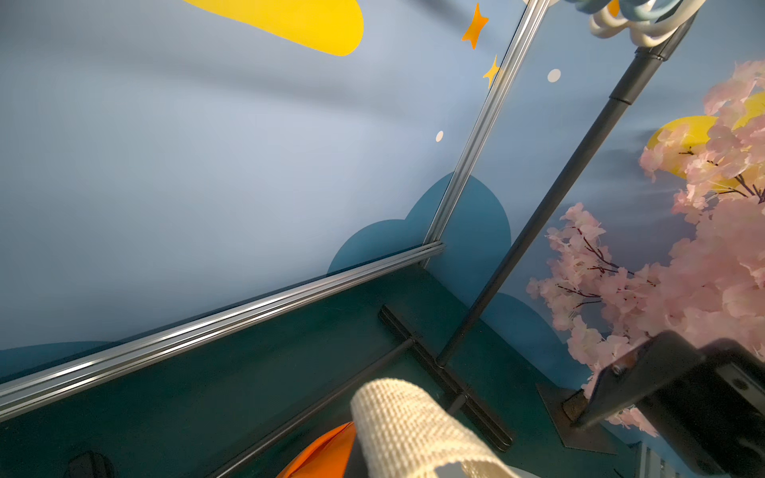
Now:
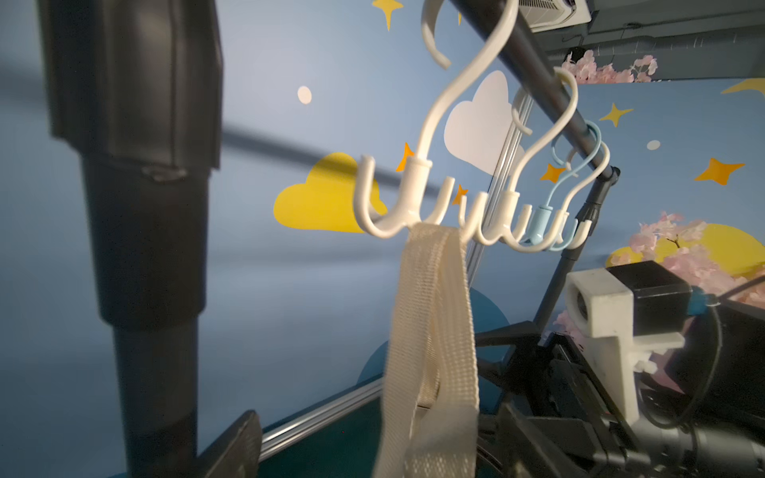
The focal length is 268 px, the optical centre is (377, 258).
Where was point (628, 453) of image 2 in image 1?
moved
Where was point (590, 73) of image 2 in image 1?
out of view
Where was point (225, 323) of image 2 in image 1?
[107, 165]
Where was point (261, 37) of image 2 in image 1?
out of view
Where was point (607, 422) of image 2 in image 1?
moved
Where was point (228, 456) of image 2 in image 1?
on the gripper
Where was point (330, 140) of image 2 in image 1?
out of view
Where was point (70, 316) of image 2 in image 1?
out of view
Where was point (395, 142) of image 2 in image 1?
out of view
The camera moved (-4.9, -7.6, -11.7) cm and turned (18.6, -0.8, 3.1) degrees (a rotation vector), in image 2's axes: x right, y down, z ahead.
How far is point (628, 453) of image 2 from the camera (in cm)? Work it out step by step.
In image 1: it moved, so can't triangulate
Estimated depth ≈ 15.1 cm
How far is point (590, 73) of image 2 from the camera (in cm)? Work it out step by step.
In image 1: out of view, so can't triangulate
Estimated depth ≈ 81.3 cm
